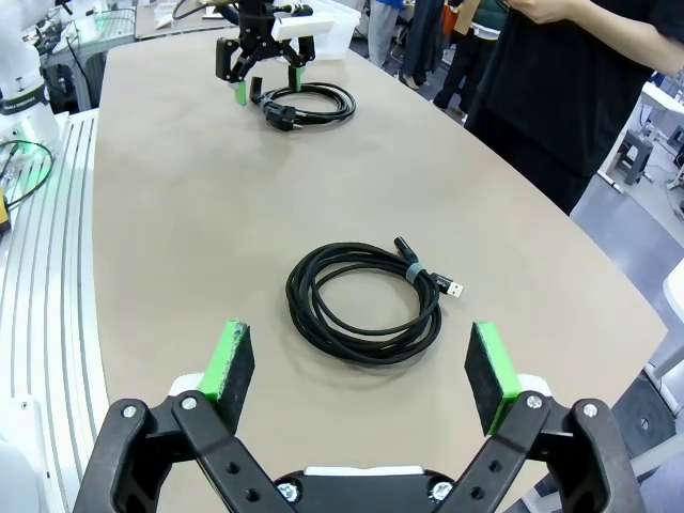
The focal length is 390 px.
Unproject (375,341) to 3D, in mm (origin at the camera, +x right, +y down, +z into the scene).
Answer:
(26, 61, 303)

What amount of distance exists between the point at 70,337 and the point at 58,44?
1794 mm

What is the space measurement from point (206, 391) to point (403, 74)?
11.773 feet

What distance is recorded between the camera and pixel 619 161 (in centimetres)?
278.4

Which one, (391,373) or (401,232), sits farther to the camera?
(401,232)

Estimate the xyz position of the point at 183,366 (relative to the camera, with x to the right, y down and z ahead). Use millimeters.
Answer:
(-127, 80, 281)

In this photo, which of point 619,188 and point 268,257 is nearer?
point 268,257

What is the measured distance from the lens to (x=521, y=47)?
58.9cm

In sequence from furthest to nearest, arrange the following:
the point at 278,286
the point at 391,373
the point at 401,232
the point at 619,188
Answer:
the point at 619,188, the point at 401,232, the point at 278,286, the point at 391,373

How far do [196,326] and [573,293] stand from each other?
405 mm

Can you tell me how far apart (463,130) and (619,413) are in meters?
0.85

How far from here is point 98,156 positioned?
0.46m

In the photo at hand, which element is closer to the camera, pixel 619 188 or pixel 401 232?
pixel 401 232

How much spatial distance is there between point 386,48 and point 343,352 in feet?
10.21

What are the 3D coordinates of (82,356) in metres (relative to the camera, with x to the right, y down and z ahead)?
(-0.337, 0.118, 0.409)

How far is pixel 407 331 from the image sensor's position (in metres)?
0.31

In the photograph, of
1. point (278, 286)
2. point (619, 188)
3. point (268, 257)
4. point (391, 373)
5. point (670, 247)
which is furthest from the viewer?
point (619, 188)

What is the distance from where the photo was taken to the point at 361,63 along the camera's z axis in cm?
79.9

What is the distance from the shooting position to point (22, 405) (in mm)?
328

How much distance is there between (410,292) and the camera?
14.37 inches

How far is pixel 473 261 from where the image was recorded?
0.41m

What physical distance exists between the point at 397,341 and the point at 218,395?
22.4 cm

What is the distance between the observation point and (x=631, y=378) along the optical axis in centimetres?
32.2
